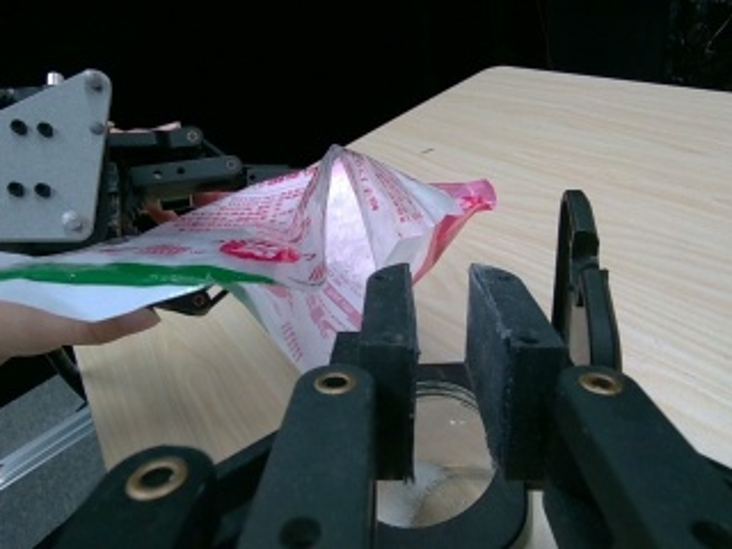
Distance of the bag at x=357, y=241 from the lens (mm)? Format: JSON
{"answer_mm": 168}
What's the camera depth reading for the jar at x=435, y=486 (mm)? Format: JSON
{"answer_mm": 246}
Depth difference? point x=348, y=191 vs. point x=502, y=433. Report lengths in mm. Format: JSON
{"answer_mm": 96}
Judging from the image, how far is the bag at x=357, y=241 from point x=575, y=426 (mm)? Format: JSON
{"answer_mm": 115}
